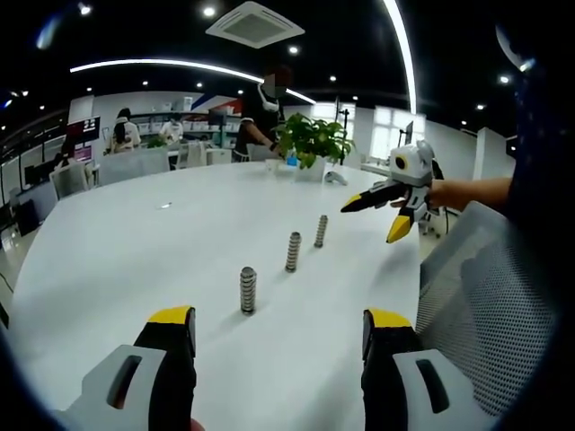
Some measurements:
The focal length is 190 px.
1. Need to know if point <295, 265> is further from the camera than point <405, 95>. (yes/no)
no
2. What's the camera's distance to point <208, 162>? Give it in millimetres. Tell me briefly.
Depth: 2764 millimeters.
3. Estimate the camera's range to point <306, 233>. Give it in millimetres. Tell me briefly.
It's roughly 380 millimeters from the lens.
